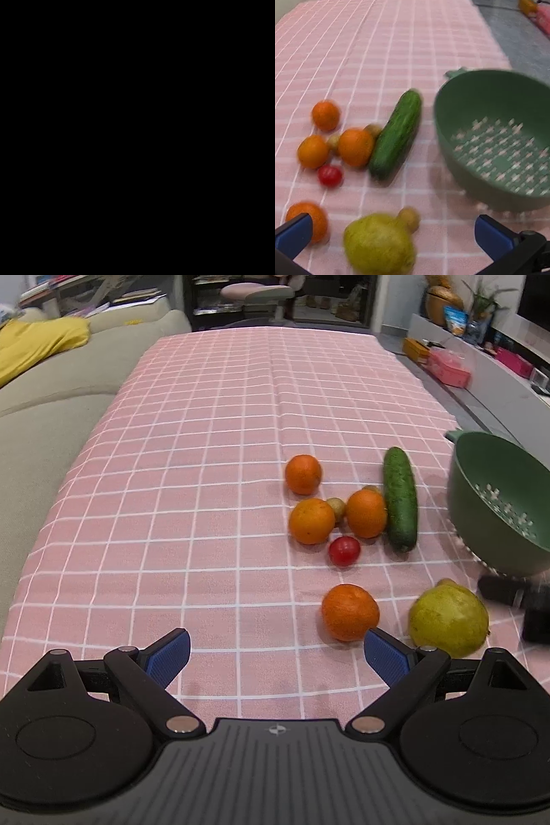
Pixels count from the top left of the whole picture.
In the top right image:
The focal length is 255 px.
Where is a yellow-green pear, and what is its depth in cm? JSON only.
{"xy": [379, 244], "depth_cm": 18.9}
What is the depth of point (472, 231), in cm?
25.4
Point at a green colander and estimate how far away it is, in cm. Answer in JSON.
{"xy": [466, 138], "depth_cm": 33.2}
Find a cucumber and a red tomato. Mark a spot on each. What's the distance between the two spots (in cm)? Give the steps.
Cucumber: at (396, 134), depth: about 29.8 cm
Red tomato: at (330, 176), depth: about 28.1 cm
Difference in the image plane: about 8.9 cm
Depth difference = 29.8 - 28.1 = 1.7 cm
Straight-line distance = sqrt(difference in the image plane^2 + depth difference^2) = sqrt(8.9^2 + 1.7^2) = 9.1 cm
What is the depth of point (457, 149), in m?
0.321
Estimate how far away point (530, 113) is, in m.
0.319
